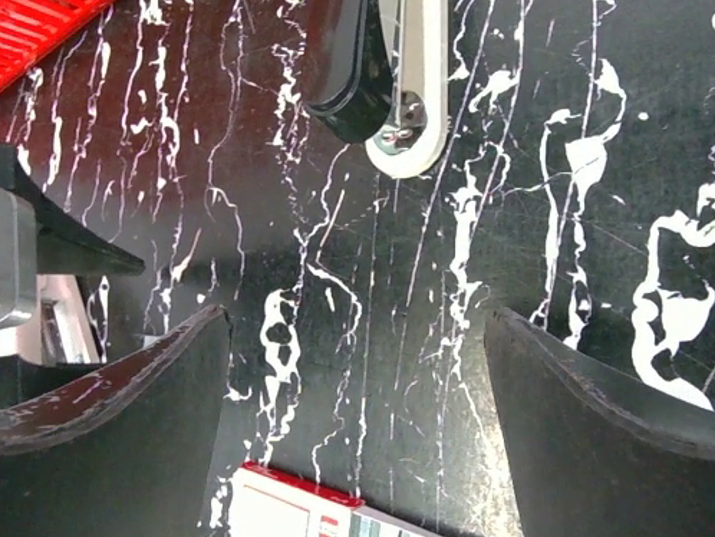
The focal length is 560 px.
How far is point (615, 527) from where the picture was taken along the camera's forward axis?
0.239 ft

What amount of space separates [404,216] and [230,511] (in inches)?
6.79

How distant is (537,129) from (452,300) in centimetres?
7.3

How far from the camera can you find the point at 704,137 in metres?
0.177

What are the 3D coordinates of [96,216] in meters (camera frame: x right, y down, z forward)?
(-0.178, -0.036, 0.384)

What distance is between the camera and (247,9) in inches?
12.31

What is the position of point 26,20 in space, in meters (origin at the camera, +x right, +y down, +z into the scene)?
(-0.234, -0.175, 0.392)

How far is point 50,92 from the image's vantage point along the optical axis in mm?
442

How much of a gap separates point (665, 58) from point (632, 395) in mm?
147

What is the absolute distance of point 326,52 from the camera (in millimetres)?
196

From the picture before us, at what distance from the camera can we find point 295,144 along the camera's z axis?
11.09 inches

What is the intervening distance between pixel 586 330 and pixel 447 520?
0.091 meters

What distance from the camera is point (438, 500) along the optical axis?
0.721 ft

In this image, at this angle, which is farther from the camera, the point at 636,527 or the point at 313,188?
the point at 313,188

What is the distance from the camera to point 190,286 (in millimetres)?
318

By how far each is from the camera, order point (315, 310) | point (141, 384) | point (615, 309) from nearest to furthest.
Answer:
1. point (141, 384)
2. point (615, 309)
3. point (315, 310)

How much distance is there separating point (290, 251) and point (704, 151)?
178 millimetres

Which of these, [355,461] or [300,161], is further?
[300,161]

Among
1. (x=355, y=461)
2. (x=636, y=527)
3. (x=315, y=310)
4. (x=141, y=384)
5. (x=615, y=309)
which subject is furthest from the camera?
(x=315, y=310)

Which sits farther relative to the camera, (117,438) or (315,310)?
(315,310)

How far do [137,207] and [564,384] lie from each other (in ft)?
1.056

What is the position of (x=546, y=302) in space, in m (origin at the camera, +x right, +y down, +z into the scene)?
(0.068, 0.012, 0.202)

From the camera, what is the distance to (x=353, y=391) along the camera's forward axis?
24.7 cm
